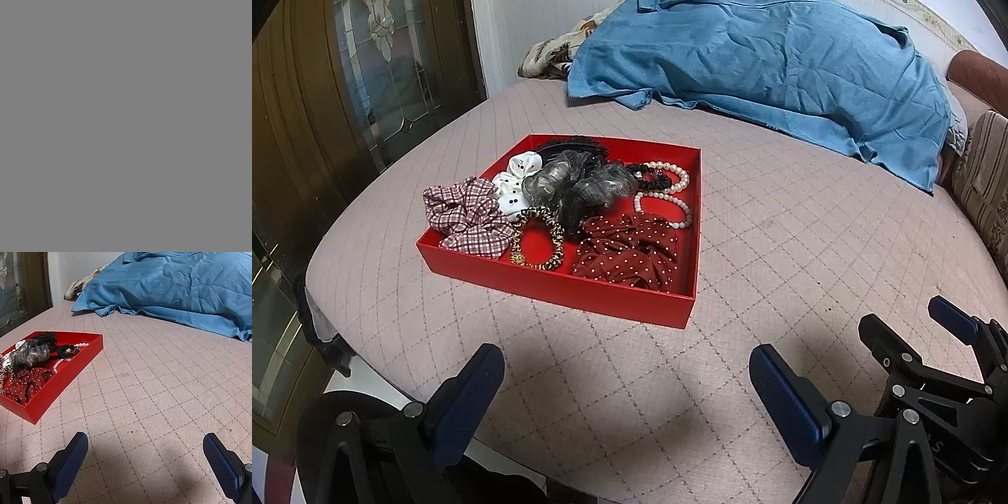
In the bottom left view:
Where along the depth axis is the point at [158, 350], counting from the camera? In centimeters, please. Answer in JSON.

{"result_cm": 35.3}

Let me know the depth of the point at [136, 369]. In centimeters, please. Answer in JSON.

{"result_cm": 29.9}

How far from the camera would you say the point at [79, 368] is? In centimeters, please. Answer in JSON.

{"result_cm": 29.2}

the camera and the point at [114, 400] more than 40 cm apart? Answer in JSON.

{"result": false}

